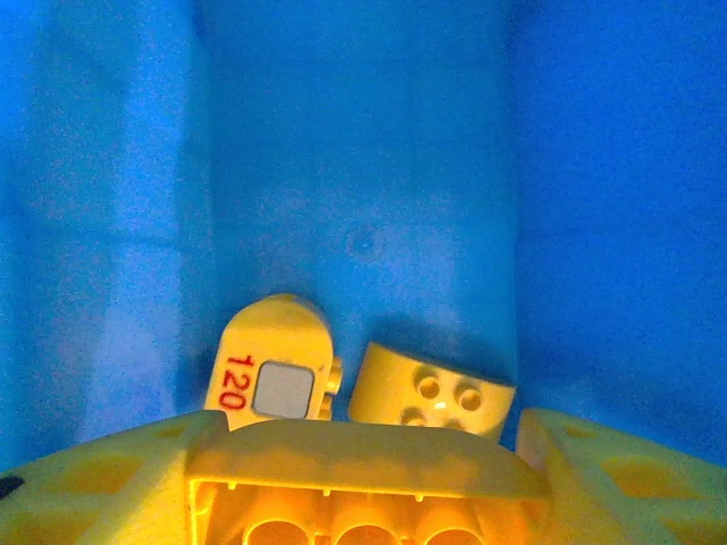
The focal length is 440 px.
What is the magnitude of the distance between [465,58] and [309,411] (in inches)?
6.02

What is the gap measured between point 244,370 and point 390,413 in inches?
2.21

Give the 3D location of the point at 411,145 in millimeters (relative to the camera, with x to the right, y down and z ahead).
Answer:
(20, -52, 183)

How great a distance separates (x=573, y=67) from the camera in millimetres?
143

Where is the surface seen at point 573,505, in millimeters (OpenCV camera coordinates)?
(31, 34, 64)

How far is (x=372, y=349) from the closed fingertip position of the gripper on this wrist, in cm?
8.2

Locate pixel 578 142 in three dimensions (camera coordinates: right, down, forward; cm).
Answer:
(6.9, -4.1, 14.0)

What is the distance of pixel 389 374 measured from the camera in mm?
167

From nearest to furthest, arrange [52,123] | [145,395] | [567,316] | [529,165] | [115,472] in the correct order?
1. [115,472]
2. [52,123]
3. [145,395]
4. [567,316]
5. [529,165]

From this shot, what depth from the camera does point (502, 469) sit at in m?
0.08

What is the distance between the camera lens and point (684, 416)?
0.10 meters

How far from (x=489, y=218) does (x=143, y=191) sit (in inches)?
5.09

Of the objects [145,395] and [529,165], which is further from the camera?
[529,165]

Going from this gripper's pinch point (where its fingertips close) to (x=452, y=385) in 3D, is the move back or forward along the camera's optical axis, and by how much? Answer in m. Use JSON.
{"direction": "forward", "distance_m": 0.072}

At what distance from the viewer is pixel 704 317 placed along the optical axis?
0.09 metres

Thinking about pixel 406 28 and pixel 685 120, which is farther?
pixel 406 28

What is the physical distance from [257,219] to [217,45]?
7.0cm

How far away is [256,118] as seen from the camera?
17.8 centimetres

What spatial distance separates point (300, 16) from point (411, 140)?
0.218ft

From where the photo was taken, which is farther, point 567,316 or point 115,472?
point 567,316

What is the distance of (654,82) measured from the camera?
10.8 centimetres

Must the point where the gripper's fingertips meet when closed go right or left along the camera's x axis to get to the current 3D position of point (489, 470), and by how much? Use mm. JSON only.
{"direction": "right", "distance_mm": 20}

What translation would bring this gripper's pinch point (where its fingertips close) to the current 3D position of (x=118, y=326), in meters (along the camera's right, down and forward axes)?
(-0.064, -0.020, 0.020)

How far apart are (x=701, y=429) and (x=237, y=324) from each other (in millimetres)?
128

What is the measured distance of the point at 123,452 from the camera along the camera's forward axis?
71 mm

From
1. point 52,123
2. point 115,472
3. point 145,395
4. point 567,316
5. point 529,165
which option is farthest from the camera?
point 529,165

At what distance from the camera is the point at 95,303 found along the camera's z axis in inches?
4.07
